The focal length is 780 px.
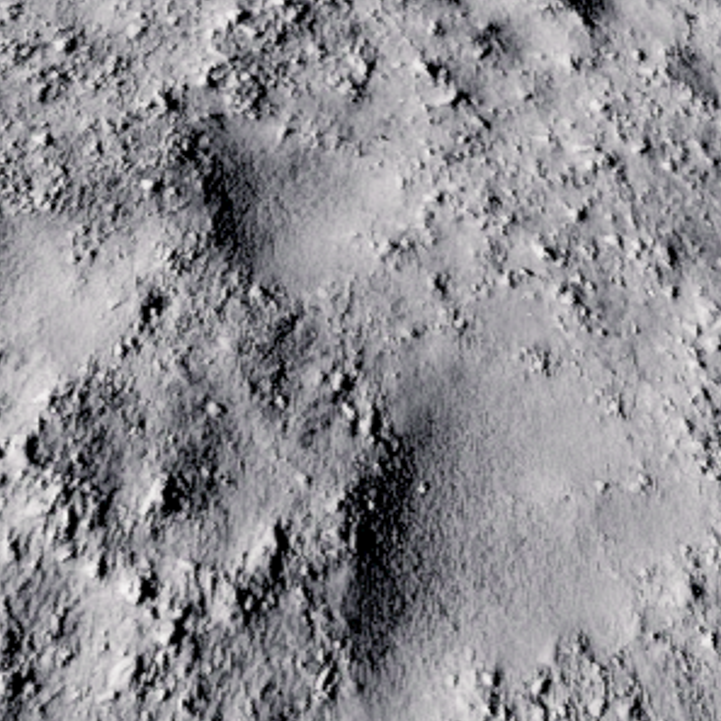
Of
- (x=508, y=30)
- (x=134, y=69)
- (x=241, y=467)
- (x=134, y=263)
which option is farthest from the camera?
(x=508, y=30)

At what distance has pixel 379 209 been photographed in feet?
11.9

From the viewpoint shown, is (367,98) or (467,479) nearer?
(467,479)

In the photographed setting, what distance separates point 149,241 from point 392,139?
4.39ft

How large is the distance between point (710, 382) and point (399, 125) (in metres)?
1.98

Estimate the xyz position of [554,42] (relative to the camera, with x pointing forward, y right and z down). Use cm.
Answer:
(453, 120, -196)

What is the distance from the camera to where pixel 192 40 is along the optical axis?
3944mm

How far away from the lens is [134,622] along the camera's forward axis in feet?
8.61

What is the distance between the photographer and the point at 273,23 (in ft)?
13.5

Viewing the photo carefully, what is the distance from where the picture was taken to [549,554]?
2.97 metres

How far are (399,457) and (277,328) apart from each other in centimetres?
73

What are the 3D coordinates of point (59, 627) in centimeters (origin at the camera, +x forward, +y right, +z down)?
(258, -93, 82)

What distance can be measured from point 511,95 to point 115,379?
8.68ft

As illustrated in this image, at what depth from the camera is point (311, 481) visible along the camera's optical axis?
9.65 ft

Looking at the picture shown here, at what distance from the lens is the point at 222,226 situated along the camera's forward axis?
3.42m

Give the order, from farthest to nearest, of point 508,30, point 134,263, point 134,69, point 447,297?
point 508,30
point 134,69
point 447,297
point 134,263

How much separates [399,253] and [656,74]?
7.70 feet

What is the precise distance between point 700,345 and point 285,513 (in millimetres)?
2106

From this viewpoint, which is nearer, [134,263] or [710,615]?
[710,615]

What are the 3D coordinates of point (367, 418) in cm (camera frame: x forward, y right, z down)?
(310, 4, 22)

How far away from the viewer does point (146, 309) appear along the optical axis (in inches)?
124

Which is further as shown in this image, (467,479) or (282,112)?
(282,112)

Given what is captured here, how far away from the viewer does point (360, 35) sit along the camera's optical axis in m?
4.21
